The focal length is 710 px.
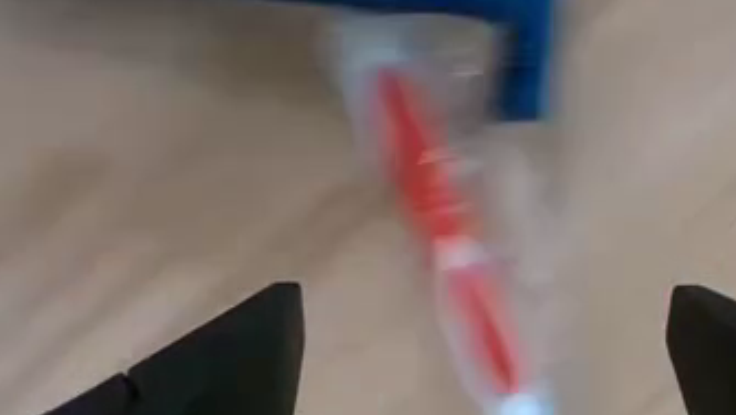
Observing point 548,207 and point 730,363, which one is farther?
point 548,207

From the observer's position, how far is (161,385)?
0.239ft

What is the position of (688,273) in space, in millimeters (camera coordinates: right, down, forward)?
(75, 15, 161)

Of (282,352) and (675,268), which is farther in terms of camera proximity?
(675,268)

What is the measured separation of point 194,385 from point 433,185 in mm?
80

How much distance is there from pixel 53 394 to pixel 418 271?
79mm

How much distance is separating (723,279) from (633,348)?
0.027 metres

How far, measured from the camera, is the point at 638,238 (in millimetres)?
157

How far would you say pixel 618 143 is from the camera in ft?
0.496

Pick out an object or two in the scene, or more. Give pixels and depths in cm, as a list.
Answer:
- red-and-white handle (458, 271): 15.0 cm

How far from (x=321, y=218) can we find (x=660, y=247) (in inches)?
3.04

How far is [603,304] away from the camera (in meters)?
0.160

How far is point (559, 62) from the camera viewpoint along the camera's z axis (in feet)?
0.476

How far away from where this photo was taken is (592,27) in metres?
0.144

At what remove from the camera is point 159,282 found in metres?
0.146

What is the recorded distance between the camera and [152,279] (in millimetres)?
146

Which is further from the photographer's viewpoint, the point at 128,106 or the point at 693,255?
the point at 693,255

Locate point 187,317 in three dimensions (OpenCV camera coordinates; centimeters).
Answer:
(-3.6, 2.2, 14.9)
